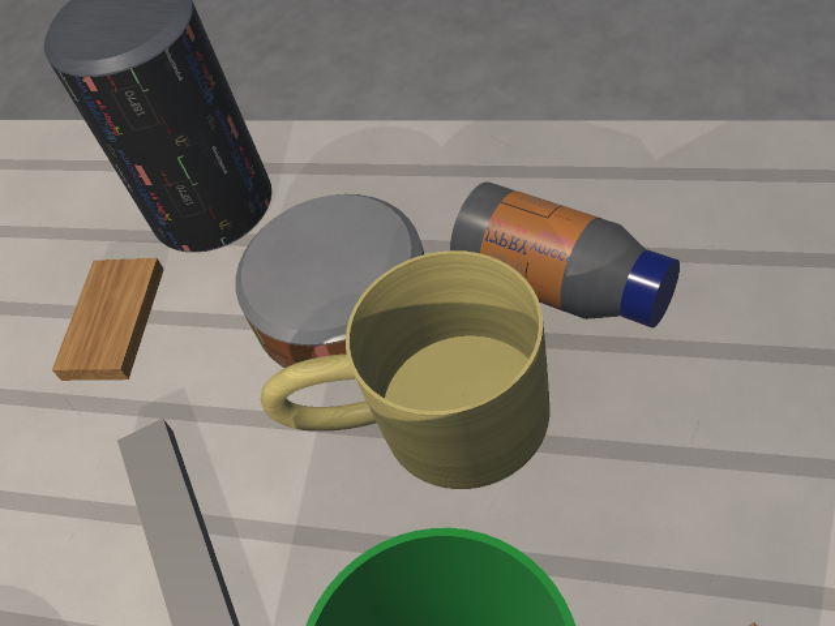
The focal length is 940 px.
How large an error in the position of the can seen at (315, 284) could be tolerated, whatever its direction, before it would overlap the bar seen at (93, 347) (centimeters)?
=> 6 centimetres
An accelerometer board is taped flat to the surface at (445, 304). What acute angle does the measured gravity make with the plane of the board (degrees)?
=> 2°
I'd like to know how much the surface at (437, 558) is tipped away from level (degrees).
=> 79°
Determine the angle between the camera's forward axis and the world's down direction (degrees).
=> 38°
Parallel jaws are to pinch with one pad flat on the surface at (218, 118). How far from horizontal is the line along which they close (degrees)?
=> 0°
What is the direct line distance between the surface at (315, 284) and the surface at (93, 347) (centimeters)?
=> 12 centimetres
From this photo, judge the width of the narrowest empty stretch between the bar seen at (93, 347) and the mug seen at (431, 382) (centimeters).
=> 9 centimetres
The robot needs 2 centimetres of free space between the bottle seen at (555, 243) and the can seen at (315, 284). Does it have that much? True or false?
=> false
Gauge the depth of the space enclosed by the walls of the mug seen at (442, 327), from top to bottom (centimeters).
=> 5 centimetres
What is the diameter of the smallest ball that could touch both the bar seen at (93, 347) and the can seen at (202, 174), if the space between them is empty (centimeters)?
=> 1 centimetre
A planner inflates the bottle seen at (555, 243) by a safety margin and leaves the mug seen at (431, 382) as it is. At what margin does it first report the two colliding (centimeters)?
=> 2 centimetres
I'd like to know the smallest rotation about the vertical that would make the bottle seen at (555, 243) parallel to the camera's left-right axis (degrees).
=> 32°
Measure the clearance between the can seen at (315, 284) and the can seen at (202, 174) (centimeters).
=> 3 centimetres
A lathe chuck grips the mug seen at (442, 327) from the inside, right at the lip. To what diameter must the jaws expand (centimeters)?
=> 7 centimetres
